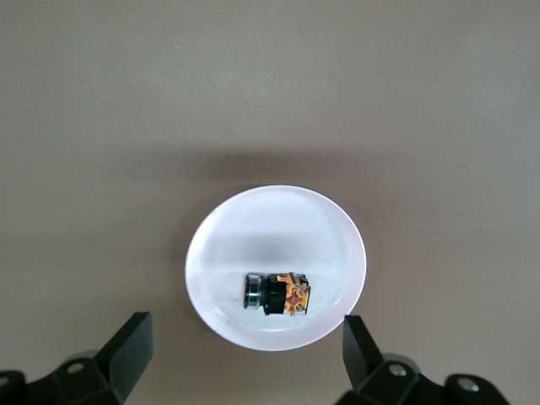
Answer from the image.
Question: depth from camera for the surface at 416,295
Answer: The surface at 416,295 appears at a camera distance of 37.4 centimeters.

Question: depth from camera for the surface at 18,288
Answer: The surface at 18,288 appears at a camera distance of 33.6 centimeters.

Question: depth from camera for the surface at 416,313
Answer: The surface at 416,313 appears at a camera distance of 37.9 centimeters.

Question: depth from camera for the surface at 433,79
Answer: The surface at 433,79 appears at a camera distance of 31.4 centimeters.

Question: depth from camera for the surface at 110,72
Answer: The surface at 110,72 appears at a camera distance of 29.2 centimeters.

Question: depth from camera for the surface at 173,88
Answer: The surface at 173,88 appears at a camera distance of 29.9 centimeters.

